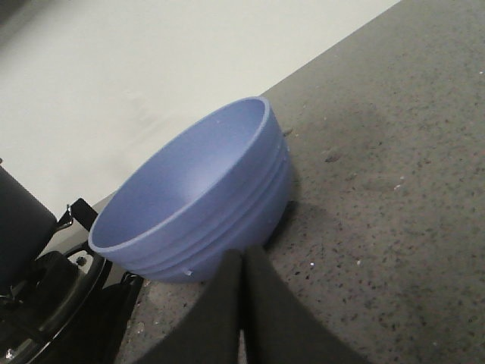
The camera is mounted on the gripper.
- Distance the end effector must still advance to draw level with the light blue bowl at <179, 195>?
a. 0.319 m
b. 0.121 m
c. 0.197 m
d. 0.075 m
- c
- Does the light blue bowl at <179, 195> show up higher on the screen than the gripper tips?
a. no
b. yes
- b
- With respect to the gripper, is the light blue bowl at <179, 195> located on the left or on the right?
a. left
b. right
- a
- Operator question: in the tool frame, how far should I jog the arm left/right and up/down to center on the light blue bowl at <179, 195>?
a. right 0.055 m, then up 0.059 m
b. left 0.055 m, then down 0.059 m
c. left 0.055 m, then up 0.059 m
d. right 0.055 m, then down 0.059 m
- b
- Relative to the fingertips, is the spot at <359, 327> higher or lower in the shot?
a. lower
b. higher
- a
